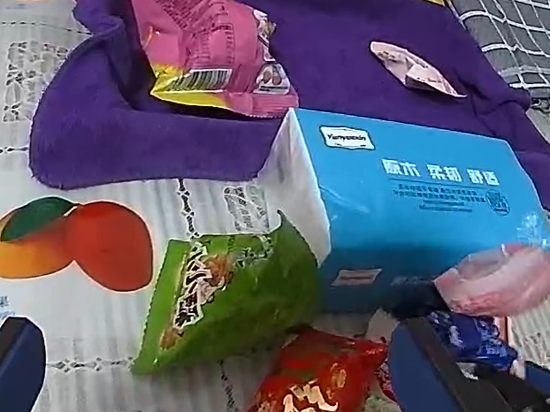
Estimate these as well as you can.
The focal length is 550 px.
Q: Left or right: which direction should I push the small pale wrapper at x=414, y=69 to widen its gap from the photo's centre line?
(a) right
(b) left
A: a
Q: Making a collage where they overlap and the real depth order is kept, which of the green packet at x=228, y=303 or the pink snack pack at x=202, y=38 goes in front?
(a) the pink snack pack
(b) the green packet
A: b
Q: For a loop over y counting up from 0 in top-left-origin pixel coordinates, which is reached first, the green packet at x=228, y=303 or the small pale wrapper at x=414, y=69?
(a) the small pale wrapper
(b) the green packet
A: a
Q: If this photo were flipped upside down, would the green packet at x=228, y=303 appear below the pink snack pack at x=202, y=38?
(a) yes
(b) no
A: b
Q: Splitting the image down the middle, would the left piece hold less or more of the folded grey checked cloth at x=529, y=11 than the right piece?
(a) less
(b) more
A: a
